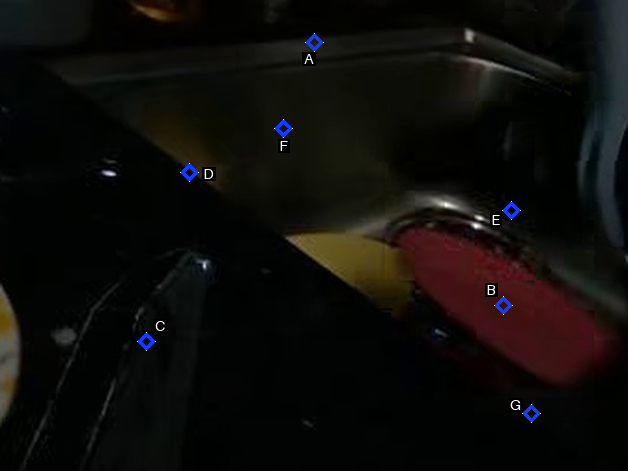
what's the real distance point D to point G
19.1cm
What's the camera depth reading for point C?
8.5cm
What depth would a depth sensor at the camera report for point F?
63.2cm
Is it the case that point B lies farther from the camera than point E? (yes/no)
no
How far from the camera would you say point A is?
64.9cm
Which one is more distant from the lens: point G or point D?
point D
